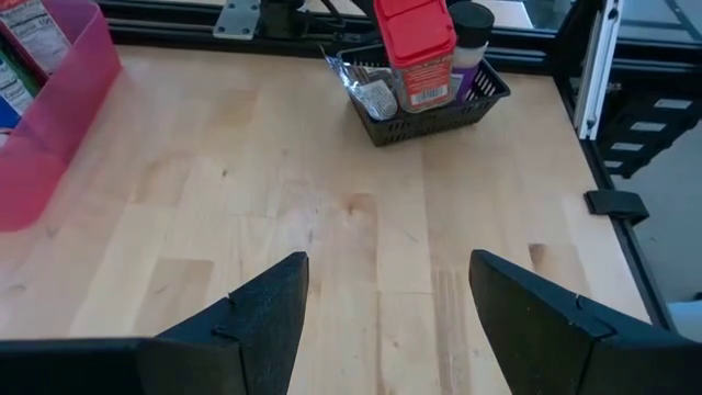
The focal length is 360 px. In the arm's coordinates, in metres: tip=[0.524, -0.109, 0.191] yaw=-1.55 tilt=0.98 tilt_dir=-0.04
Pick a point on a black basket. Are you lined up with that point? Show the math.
Black basket: at (439, 110)
Spot straight below the gripper: (348, 375)
Error right in the image ≈ 0.086 m
Error up in the image ≈ 0.233 m
Image right, in the arm's axes = (cos(yaw), sin(yaw)) = (cos(-1.55), sin(-1.55)) = (0.021, -1.000)
Image up, in the arm's axes = (-sin(yaw), cos(yaw)) = (1.000, 0.021)
Move = error right × image right + error up × image up = 0.086 × (0.021, -1.000) + 0.233 × (1.000, 0.021) = (0.235, -0.081) m
Goal = tip + move = (0.524, -0.109) + (0.235, -0.081) = (0.759, -0.190) m
Distance to move = √(0.235² + (-0.081)²) = 0.249 m
Lined up (within 0.02 m)? 0.249 ≥ 0.02, so no
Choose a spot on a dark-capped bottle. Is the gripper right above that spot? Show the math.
Dark-capped bottle: at (472, 34)
Spot straight below the gripper: (348, 375)
Error right in the image ≈ 0.099 m
Error up in the image ≈ 0.253 m
Image right, in the arm's axes = (cos(yaw), sin(yaw)) = (cos(-1.55), sin(-1.55)) = (0.021, -1.000)
Image up, in the arm's axes = (-sin(yaw), cos(yaw)) = (1.000, 0.021)
Move = error right × image right + error up × image up = 0.099 × (0.021, -1.000) + 0.253 × (1.000, 0.021) = (0.255, -0.094) m
Goal = tip + move = (0.524, -0.109) + (0.255, -0.094) = (0.779, -0.203) m
Distance to move = √(0.255² + (-0.094)²) = 0.272 m
Lined up (within 0.02 m)? 0.272 ≥ 0.02, so no
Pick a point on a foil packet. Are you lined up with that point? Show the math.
Foil packet: at (373, 97)
Spot straight below the gripper: (348, 375)
Error right in the image ≈ 0.018 m
Error up in the image ≈ 0.238 m
Image right, in the arm's axes = (cos(yaw), sin(yaw)) = (cos(-1.55), sin(-1.55)) = (0.021, -1.000)
Image up, in the arm's axes = (-sin(yaw), cos(yaw)) = (1.000, 0.021)
Move = error right × image right + error up × image up = 0.018 × (0.021, -1.000) + 0.238 × (1.000, 0.021) = (0.238, -0.013) m
Goal = tip + move = (0.524, -0.109) + (0.238, -0.013) = (0.762, -0.122) m
Distance to move = √(0.238² + (-0.013)²) = 0.238 m
Lined up (within 0.02 m)? 0.238 ≥ 0.02, so no
